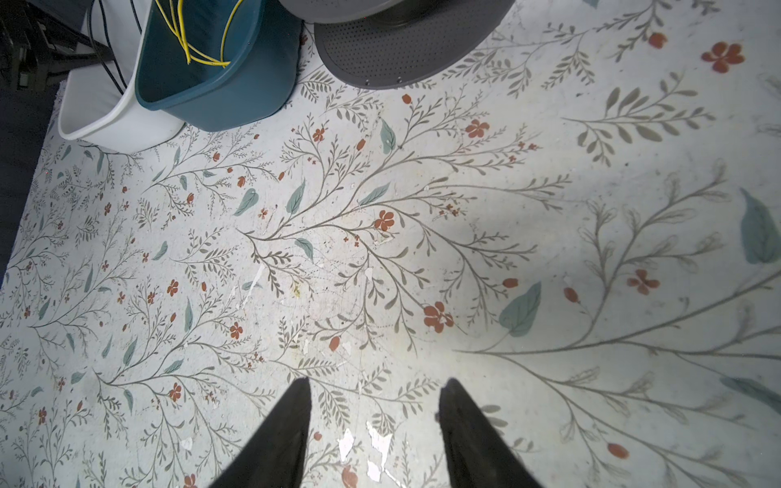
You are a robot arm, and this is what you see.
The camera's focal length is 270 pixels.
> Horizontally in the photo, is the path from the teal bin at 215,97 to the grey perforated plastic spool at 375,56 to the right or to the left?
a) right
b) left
a
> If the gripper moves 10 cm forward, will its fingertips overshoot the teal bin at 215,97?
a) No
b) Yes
a
